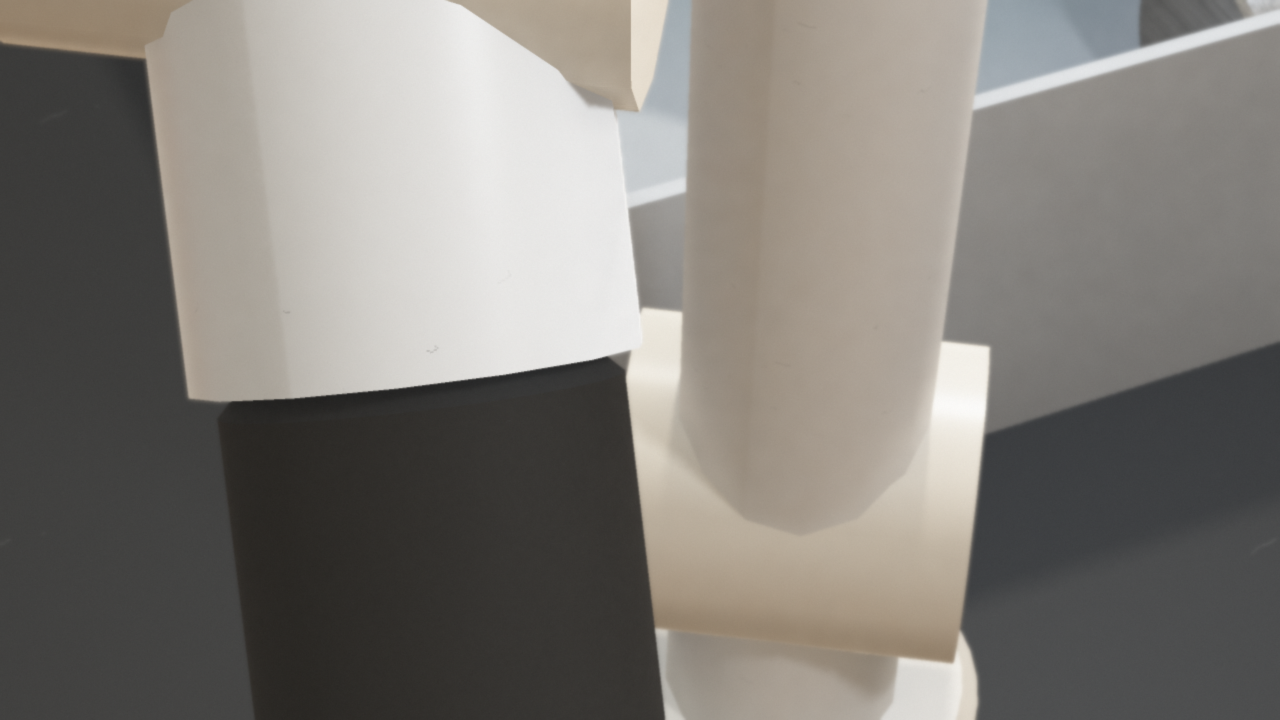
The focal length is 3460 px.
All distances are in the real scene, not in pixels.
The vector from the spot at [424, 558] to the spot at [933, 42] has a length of 25 centimeters.
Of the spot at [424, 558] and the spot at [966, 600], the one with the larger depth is the spot at [966, 600].
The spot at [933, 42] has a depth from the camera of 61 centimeters.
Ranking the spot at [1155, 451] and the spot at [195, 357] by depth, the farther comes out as the spot at [1155, 451].
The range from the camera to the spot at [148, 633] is 86 centimeters.
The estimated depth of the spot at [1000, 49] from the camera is 101 centimeters.
